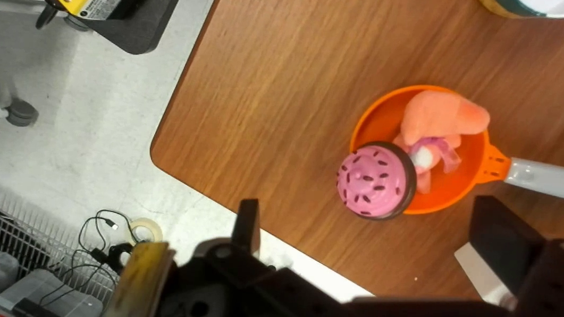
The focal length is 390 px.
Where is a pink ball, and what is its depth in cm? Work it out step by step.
Pixel: (372, 180)
Opposite edges: (343, 202), (410, 161)
Span in pixels = √((410 − 343)² + (202 − 161)²) = 79 px
True span ≈ 4.7 cm
Distance from the camera = focal length × true span ÷ span in pixels = 390 × 4.7 ÷ 79 = 23.2 cm
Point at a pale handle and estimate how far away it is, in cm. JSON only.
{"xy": [562, 180], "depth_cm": 23.9}
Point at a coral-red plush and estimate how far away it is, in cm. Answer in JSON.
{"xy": [438, 117], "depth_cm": 23.1}
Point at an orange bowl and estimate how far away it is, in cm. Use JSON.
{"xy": [438, 205], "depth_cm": 26.9}
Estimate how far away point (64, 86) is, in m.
1.142
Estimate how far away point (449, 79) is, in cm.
26.5
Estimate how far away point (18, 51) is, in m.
1.126
